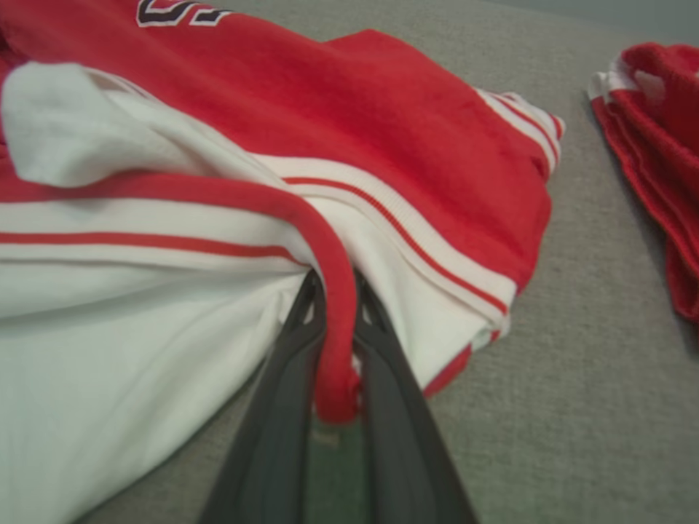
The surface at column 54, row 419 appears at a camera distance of 3 inches.
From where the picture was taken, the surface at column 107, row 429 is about 3 inches away.
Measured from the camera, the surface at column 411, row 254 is 4 inches away.
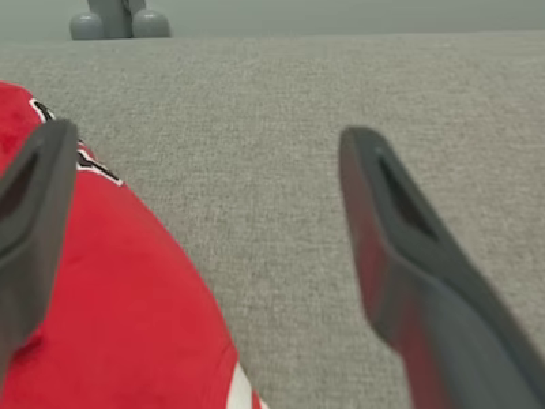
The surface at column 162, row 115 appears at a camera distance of 13 inches.
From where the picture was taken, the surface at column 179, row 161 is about 12 inches away.
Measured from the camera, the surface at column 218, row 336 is 8 inches away.
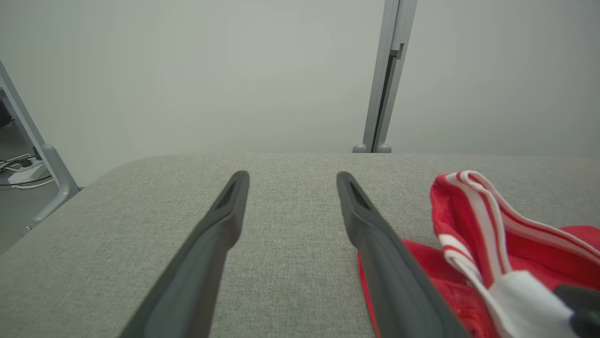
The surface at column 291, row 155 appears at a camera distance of 15 inches.
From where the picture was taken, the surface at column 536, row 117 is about 24 inches away.
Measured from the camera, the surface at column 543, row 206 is 10 inches away.
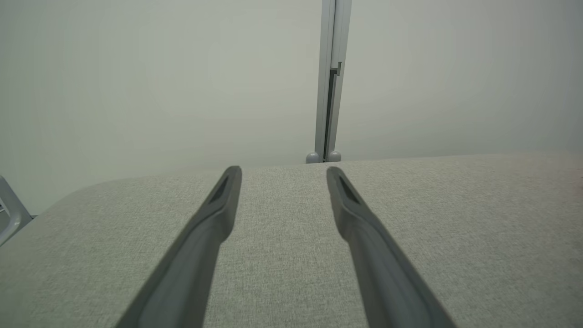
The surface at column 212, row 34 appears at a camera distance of 21 inches.
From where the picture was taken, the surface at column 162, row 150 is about 26 inches away.
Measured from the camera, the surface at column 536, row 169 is 14 inches away.
